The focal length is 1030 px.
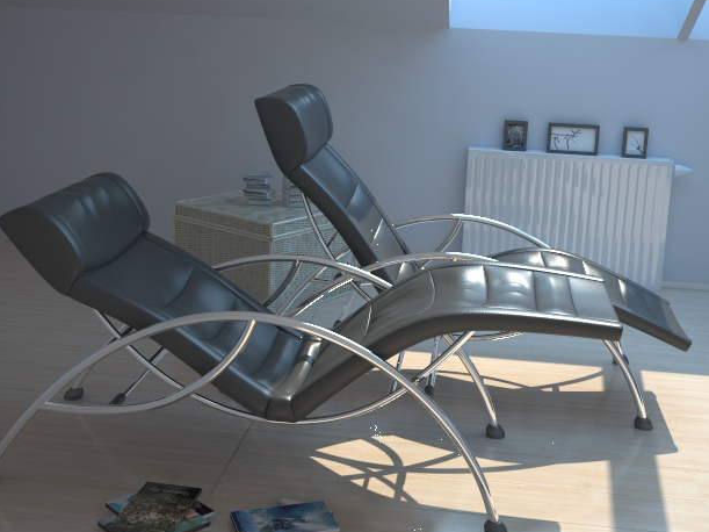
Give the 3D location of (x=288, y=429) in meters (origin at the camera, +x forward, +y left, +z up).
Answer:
(4.06, 0.26, -0.63)

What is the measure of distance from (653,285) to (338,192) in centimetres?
254

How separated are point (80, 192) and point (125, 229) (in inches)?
9.9

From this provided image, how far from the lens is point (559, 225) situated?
615 cm

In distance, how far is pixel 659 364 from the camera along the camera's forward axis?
16.2 ft

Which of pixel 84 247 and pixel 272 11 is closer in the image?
pixel 84 247

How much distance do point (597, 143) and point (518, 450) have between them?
8.77 ft

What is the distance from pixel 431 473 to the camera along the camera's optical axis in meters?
3.74

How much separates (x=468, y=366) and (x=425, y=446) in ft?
1.14

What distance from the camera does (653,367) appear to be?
4897 millimetres

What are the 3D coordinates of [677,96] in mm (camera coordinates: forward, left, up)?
(5986, -1901, 994)

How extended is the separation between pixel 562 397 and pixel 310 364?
1.28 m

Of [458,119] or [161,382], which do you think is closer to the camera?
[161,382]

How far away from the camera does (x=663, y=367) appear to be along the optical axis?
4.90 metres

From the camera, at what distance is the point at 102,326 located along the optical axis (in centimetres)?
515

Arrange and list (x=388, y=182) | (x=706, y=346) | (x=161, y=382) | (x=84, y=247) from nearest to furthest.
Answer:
(x=84, y=247) < (x=161, y=382) < (x=706, y=346) < (x=388, y=182)

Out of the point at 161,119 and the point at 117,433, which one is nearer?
the point at 117,433

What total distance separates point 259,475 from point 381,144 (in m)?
3.05

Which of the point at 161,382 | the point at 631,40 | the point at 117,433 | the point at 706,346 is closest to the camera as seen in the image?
the point at 117,433

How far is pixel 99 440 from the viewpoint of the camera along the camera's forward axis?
3896 mm

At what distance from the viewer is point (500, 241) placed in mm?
6217

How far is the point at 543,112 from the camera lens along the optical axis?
241 inches

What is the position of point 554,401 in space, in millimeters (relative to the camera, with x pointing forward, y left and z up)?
(4444, -855, -576)
